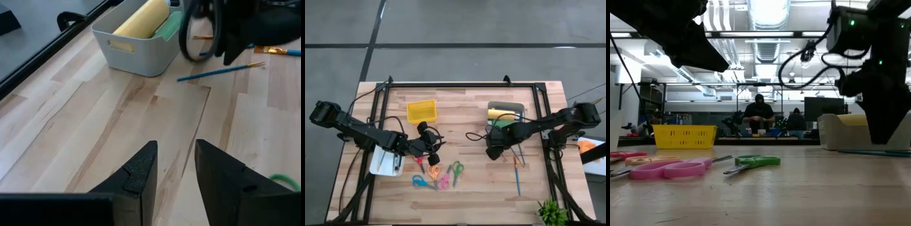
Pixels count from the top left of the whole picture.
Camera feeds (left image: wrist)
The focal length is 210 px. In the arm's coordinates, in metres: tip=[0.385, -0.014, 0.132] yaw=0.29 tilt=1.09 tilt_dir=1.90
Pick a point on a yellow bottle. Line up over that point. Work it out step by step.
Yellow bottle: pixel (141, 17)
Going straight down, the gripper lands at: (179, 224)
Gap right in the picture ≈ -0.043 m
Gap up in the picture ≈ 0.321 m
Picture right, in the arm's axes = (cos(yaw), sin(yaw)) = (cos(0.29), sin(0.29)) = (0.958, 0.286)
Picture up, in the arm's axes = (-sin(yaw), cos(yaw)) = (-0.286, 0.958)
Move = gap right × picture right + gap up × picture up = -0.043 × (0.958, 0.286) + 0.321 × (-0.286, 0.958) = (-0.133, 0.295) m
Goal = tip + move = (0.385, -0.014) + (-0.133, 0.295) = (0.252, 0.281) m
Distance to move = √((-0.133)² + 0.295²) = 0.324 m
Lined up already (within 0.02 m)? 0.324 ≥ 0.02, so no
